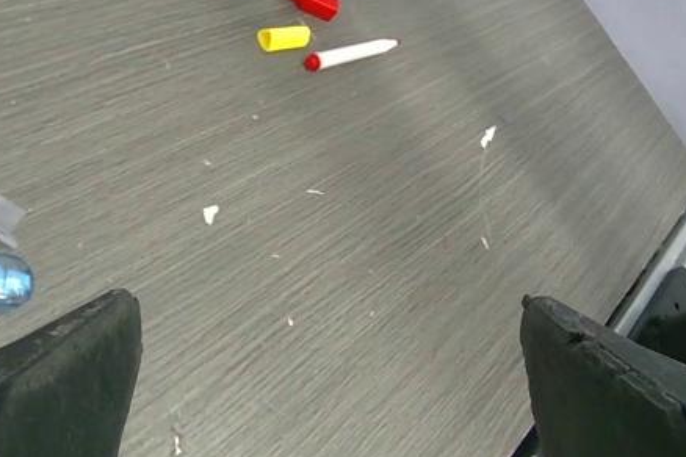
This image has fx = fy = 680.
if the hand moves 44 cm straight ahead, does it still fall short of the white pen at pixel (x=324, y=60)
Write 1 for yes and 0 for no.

0

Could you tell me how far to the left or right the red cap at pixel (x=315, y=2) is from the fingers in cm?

I'd say 1.3 cm to the left.

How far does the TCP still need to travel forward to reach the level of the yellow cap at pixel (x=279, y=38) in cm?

Looks like 24.6 cm.

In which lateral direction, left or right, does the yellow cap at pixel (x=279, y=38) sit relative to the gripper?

Should be left.

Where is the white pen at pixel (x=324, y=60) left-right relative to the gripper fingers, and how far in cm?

Roughly 0.7 cm to the left.

